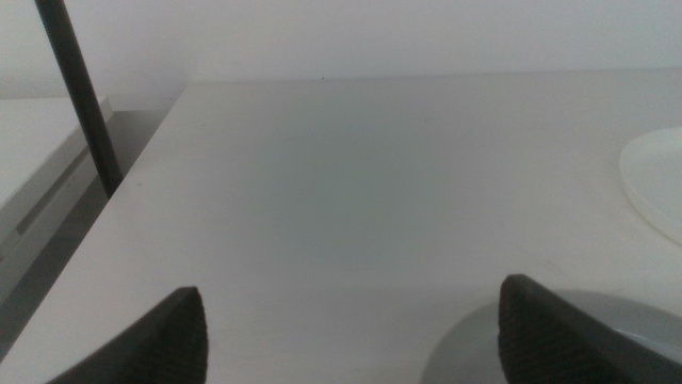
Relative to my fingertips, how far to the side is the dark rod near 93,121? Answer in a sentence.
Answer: With respect to the gripper tips, the lateral displacement of the dark rod near 93,121 is 21.7 centimeters to the left.
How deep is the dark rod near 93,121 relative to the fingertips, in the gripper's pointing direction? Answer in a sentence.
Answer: Depth-wise, along the approach, the dark rod near 93,121 lies in front of the fingers by 31.6 centimeters.
